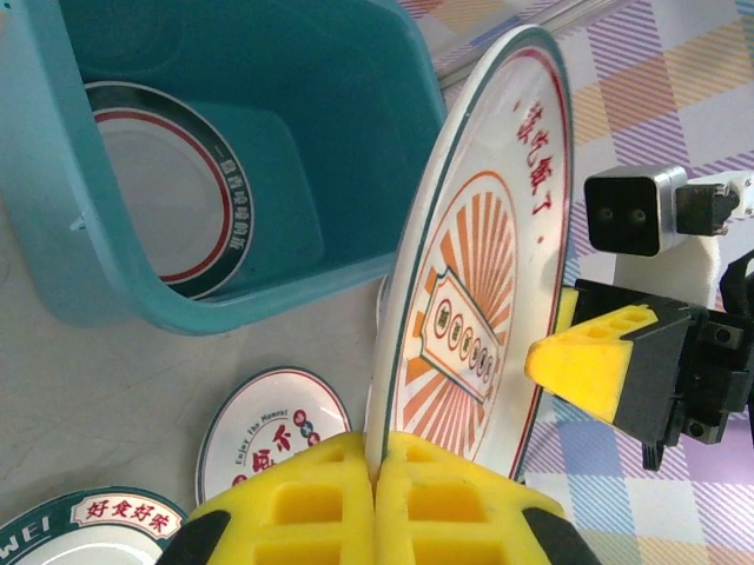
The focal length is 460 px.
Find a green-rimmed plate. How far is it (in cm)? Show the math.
Location: (153, 188)
Edges: (142, 85), (223, 283)
Size in pixels = sqrt((223 - 142)**2 + (283 - 85)**2) = 214 px
Real size ~ 17.5 cm
Distance from the camera = focal length * real size / size in pixels = 460 * 17.5 / 214 = 37.6 cm
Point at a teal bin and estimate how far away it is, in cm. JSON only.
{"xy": [236, 316], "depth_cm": 22.3}
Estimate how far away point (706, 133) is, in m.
0.63
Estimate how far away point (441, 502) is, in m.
0.07
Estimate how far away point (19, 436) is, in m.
0.29
